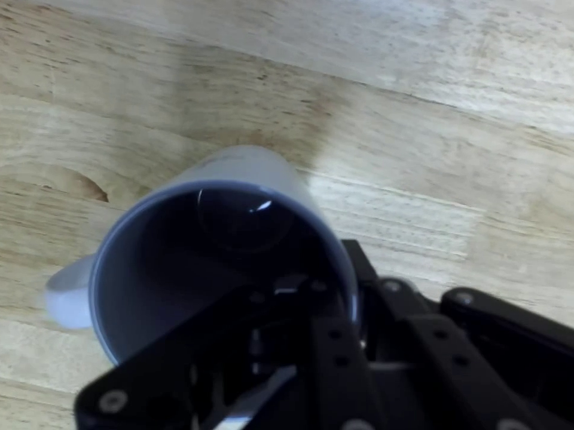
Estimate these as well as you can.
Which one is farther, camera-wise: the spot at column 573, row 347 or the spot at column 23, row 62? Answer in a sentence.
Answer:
The spot at column 23, row 62 lies farther out.
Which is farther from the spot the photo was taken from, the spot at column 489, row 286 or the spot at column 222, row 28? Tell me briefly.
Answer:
The spot at column 489, row 286.
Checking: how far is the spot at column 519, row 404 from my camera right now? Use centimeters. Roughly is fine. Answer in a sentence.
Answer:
The camera is 8 cm from the spot at column 519, row 404.
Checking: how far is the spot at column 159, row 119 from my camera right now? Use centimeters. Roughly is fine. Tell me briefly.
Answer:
24 cm.
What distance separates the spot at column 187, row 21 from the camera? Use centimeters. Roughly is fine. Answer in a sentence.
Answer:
It's about 23 cm away.
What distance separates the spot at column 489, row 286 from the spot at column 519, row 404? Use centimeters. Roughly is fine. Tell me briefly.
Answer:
22 cm
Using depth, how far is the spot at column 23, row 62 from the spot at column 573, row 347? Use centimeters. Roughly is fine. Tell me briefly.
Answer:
~27 cm
